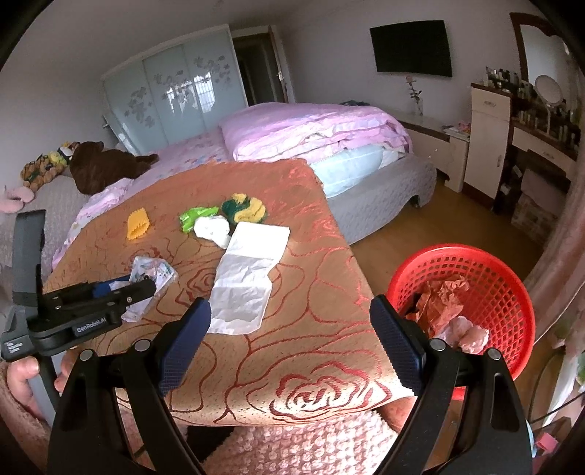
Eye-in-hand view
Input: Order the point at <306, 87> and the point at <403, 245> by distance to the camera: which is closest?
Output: The point at <403, 245>
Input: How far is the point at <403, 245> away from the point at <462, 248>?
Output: 82.4 centimeters
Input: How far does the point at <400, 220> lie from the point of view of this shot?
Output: 113.8 centimeters
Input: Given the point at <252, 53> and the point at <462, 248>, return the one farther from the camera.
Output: The point at <252, 53>
